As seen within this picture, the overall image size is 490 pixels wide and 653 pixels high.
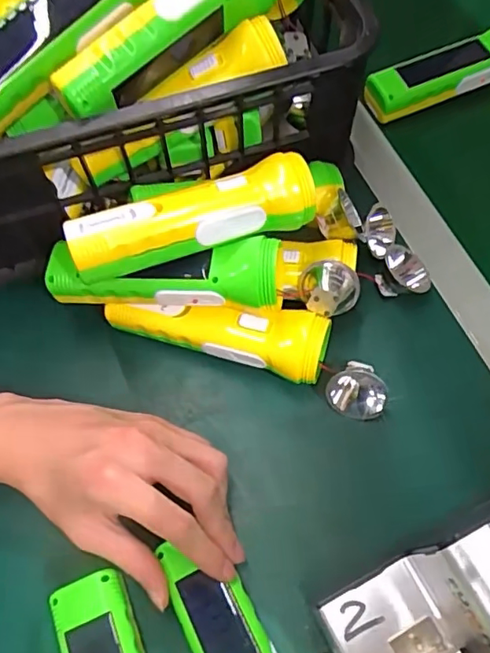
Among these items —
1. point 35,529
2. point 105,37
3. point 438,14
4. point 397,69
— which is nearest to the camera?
point 105,37

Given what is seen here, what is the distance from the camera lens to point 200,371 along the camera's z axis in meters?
0.419

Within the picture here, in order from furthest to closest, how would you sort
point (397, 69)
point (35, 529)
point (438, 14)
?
point (438, 14), point (397, 69), point (35, 529)

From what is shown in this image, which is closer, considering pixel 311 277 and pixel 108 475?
pixel 108 475

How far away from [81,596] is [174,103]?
1.004 feet

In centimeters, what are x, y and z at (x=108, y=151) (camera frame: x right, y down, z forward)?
(-9.3, -12.0, 38.7)

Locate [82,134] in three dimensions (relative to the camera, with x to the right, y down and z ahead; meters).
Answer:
(-0.101, -0.119, 0.351)

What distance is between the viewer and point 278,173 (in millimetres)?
370

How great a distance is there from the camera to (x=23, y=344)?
43.4 cm

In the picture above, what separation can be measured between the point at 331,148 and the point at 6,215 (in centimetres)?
25.0

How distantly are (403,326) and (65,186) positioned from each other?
28.5cm

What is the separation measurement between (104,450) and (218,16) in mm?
283

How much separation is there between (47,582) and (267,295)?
0.775 ft

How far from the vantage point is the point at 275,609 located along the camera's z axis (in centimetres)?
35.6

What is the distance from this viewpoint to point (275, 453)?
395 mm

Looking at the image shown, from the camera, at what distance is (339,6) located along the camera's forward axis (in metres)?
0.428

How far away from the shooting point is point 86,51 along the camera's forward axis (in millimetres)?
348

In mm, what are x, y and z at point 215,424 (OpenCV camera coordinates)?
(-21, 72, 404)

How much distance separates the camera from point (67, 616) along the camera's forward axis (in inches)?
12.84

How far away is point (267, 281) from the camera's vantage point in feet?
1.209

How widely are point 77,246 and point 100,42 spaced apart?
12.7cm

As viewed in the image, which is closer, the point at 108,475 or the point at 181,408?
the point at 108,475
